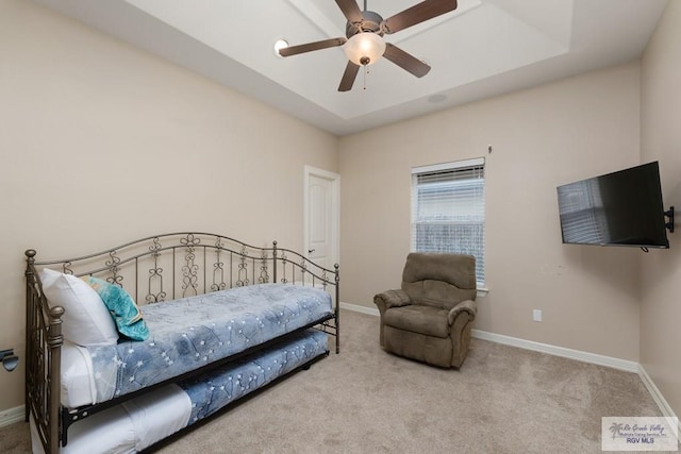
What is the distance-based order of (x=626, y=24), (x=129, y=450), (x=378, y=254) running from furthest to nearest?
(x=378, y=254) > (x=626, y=24) > (x=129, y=450)

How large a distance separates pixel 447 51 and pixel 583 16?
44.1 inches

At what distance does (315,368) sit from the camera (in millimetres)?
2697

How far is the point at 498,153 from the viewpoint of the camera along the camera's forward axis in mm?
3332

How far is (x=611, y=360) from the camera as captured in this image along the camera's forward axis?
2.72 meters

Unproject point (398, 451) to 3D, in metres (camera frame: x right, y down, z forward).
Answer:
(0.33, 1.28, 1.70)

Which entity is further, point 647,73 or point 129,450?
point 647,73

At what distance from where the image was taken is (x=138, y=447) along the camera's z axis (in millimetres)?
1593

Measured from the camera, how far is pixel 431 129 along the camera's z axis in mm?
3836

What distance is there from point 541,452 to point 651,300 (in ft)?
5.30

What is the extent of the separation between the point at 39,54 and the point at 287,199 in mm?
2441

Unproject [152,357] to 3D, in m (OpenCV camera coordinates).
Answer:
(-1.01, 0.71, 1.60)

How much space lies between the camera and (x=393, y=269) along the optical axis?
417 cm

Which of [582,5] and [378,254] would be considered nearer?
[582,5]

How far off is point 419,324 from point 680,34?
2.66 m

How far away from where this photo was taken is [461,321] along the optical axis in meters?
2.60

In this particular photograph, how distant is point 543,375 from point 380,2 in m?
3.71

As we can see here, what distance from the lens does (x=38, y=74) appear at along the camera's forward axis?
79.8 inches

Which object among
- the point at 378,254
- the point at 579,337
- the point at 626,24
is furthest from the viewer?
the point at 378,254

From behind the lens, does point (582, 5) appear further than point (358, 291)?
No

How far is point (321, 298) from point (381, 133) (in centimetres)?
264

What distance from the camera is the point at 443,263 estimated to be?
325 centimetres

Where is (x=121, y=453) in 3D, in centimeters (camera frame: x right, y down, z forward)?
(-114, 118, 155)
